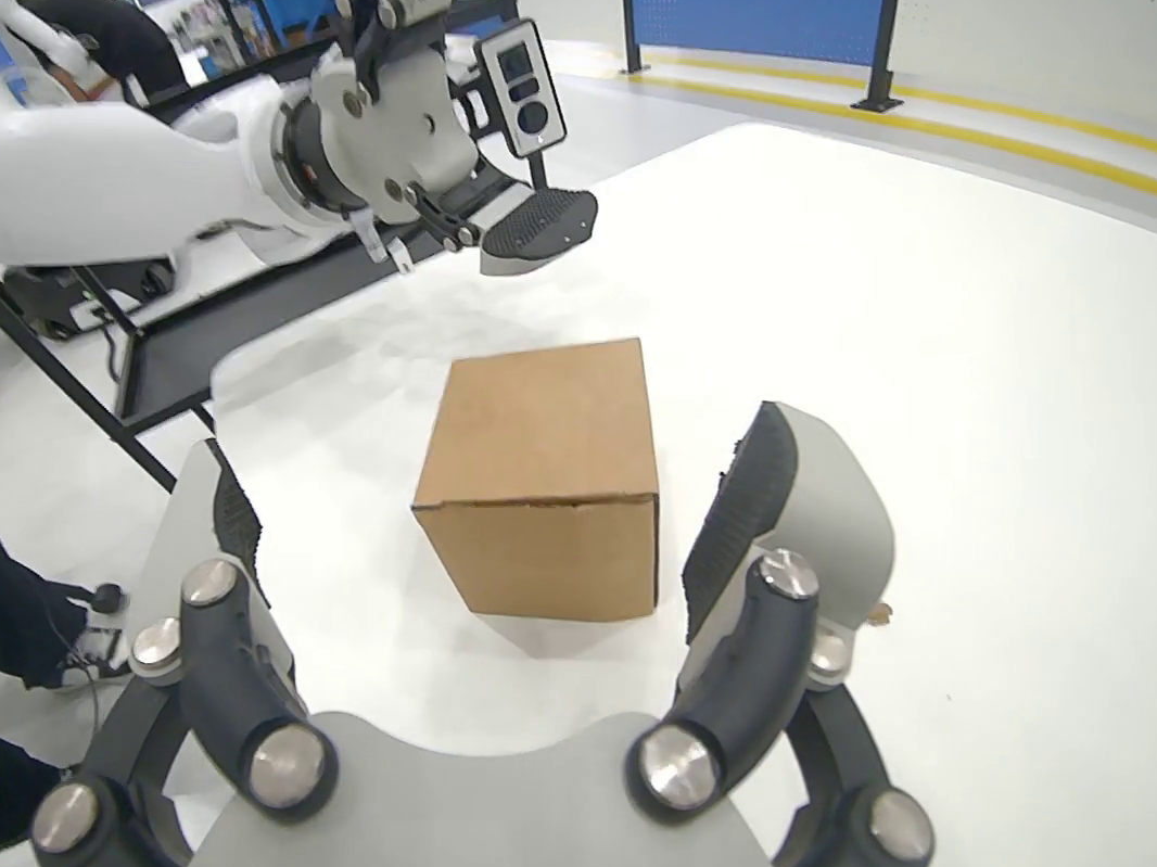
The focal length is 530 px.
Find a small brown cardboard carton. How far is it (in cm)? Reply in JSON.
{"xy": [537, 480], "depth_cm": 16.9}
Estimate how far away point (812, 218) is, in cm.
39.1
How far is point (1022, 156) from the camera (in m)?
1.501
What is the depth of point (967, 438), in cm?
23.8
